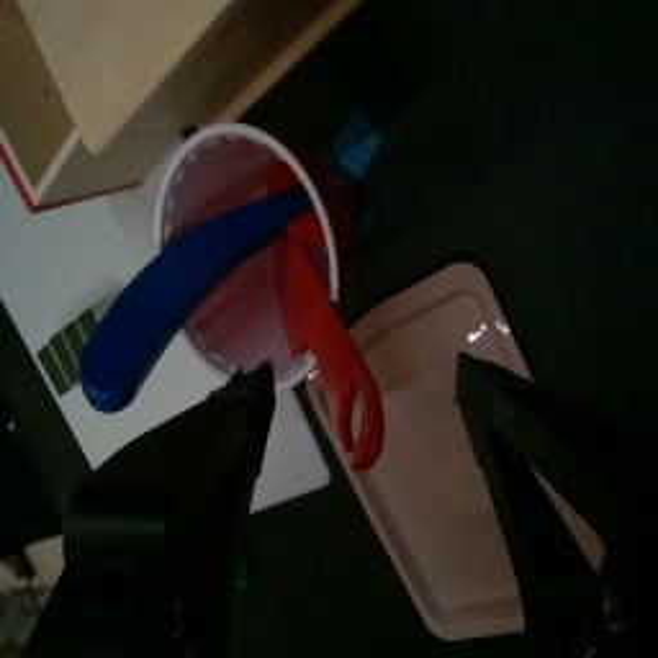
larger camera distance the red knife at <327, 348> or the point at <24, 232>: point at <24, 232>
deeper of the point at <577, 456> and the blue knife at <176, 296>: blue knife at <176, 296>
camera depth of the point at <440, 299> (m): 0.270
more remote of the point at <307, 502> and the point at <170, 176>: point at <307, 502>
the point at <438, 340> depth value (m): 0.282
